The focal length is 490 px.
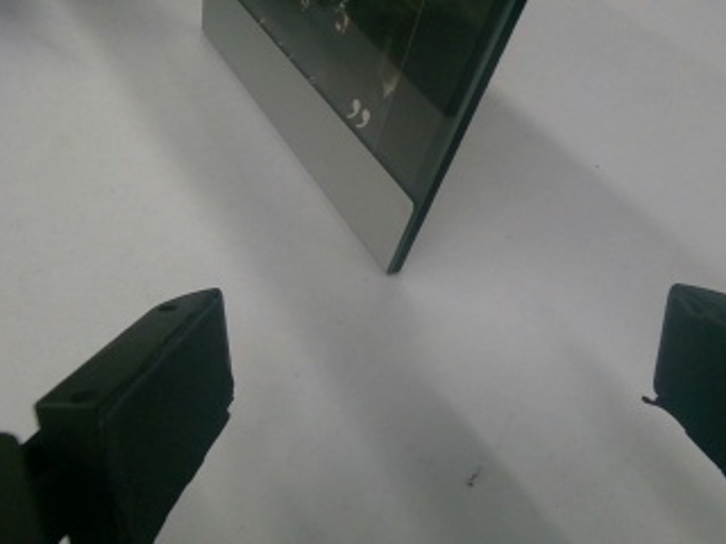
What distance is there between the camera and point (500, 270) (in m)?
0.161

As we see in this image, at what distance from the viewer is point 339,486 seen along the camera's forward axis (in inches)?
4.71

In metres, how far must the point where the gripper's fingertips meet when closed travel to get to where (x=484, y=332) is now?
0.042

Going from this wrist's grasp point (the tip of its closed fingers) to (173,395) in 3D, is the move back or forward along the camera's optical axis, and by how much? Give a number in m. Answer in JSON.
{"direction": "back", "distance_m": 0.038}

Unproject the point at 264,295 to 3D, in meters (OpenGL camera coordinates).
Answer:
(-0.029, -0.007, -0.149)

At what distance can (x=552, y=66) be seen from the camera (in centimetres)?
24.0

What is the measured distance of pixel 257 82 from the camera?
197mm

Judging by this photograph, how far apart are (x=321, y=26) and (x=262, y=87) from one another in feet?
0.165

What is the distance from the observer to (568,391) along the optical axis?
0.138 metres

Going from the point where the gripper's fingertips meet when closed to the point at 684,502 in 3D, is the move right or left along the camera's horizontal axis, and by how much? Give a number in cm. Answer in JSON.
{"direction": "right", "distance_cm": 6.6}

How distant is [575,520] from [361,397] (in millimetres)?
61

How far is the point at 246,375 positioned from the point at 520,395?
76 millimetres

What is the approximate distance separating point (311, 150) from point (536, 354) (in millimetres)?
101

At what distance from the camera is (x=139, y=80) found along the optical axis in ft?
0.671

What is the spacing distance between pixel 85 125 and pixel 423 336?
145 millimetres

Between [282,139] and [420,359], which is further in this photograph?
[282,139]

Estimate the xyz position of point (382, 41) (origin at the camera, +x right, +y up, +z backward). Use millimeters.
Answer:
(5, 60, -129)

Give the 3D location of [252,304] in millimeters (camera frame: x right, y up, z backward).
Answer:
(-32, -10, -147)

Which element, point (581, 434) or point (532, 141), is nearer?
point (581, 434)

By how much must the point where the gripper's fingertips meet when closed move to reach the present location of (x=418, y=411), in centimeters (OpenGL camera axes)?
(-0.3, -3.1, -2.0)

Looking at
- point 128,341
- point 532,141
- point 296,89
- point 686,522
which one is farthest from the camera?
point 532,141

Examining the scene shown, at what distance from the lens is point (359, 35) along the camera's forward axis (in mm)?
136

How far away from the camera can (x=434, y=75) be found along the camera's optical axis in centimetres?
11.6

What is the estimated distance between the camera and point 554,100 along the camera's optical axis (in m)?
0.222

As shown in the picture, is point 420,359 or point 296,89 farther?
point 296,89

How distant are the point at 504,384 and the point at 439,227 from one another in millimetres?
59

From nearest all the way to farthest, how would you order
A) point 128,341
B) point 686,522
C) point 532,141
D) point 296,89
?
point 128,341, point 686,522, point 296,89, point 532,141
